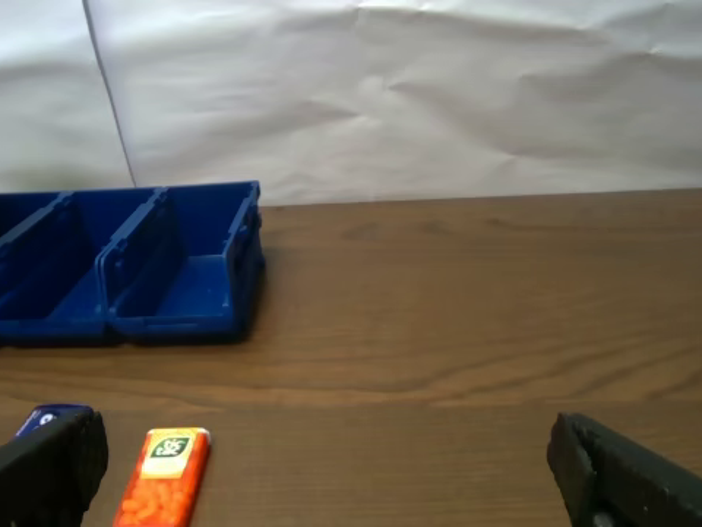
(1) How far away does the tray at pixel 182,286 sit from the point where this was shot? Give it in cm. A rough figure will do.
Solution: 45 cm
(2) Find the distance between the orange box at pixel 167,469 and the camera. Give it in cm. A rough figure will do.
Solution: 26 cm
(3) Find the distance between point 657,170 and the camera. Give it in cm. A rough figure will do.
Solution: 59 cm
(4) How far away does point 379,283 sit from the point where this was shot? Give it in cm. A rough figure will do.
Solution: 45 cm
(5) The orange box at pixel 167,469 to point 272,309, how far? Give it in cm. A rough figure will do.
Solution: 18 cm
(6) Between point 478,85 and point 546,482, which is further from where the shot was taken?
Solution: Point 478,85
